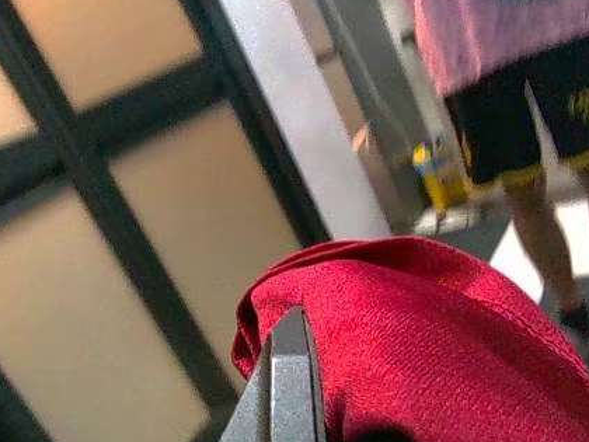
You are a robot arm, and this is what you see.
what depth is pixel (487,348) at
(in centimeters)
8.3 cm
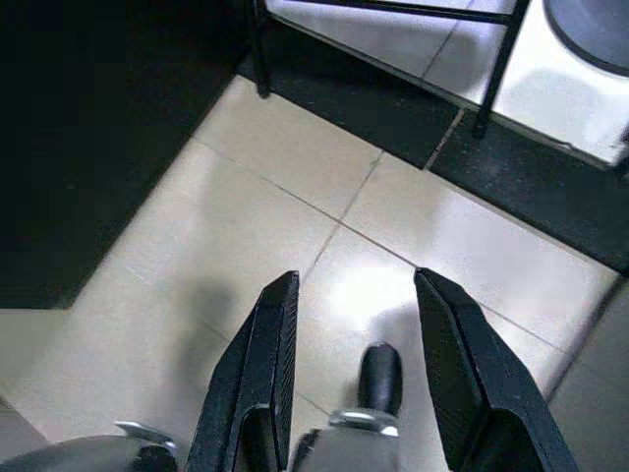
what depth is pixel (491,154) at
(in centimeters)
68.1 cm
